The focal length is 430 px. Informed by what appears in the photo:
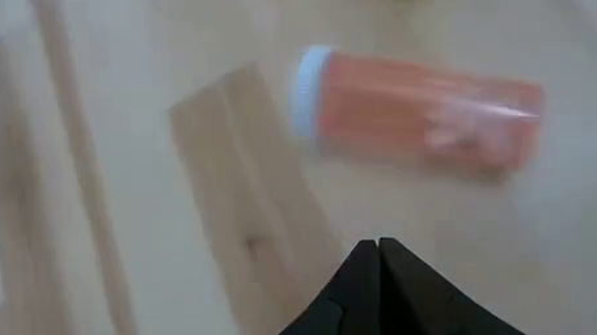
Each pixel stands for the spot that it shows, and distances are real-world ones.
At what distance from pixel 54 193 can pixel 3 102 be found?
2.09 inches

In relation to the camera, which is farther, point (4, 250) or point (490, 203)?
point (4, 250)

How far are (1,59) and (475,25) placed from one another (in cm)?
19.8

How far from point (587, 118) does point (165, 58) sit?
0.146 m

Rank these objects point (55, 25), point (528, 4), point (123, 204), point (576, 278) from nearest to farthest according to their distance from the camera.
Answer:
point (576, 278) → point (528, 4) → point (123, 204) → point (55, 25)

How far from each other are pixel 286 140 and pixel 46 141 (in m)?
0.104

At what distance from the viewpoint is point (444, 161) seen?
0.125m

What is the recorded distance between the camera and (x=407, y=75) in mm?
125

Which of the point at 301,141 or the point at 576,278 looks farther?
the point at 301,141

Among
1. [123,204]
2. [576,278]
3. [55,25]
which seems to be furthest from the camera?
[55,25]

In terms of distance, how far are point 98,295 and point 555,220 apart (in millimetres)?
153

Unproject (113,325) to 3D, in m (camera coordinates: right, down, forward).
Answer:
(-0.064, 0.055, 0.151)

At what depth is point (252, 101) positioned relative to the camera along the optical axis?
15.2cm

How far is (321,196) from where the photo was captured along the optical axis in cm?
13.5

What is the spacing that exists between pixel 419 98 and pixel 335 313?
0.249ft

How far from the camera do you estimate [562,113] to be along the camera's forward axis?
0.116 m

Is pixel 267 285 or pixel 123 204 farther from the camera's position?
pixel 123 204

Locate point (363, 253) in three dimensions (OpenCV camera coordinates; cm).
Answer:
(1.5, 1.9, 9.3)

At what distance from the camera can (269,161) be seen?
145 mm

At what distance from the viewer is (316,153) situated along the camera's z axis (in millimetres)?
139

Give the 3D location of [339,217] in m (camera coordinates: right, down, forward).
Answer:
(0.013, 0.016, 0.132)

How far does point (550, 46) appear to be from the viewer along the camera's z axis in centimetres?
12.1

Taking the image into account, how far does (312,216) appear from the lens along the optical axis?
13.5 centimetres
